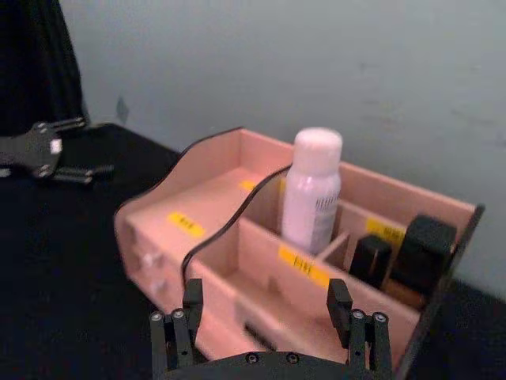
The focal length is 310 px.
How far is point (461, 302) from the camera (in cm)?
33.6
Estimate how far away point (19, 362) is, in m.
0.271
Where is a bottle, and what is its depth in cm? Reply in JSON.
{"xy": [313, 180], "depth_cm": 23.3}
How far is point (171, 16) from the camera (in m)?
0.545
